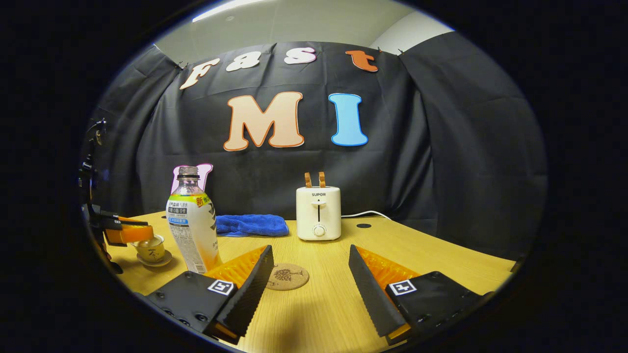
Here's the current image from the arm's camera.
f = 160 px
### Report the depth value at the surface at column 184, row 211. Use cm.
12.4 cm

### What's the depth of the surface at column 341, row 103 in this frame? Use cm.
83.2 cm

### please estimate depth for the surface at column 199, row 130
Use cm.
74.6 cm

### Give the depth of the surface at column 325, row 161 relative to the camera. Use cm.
84.4 cm

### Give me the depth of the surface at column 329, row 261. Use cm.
30.3 cm

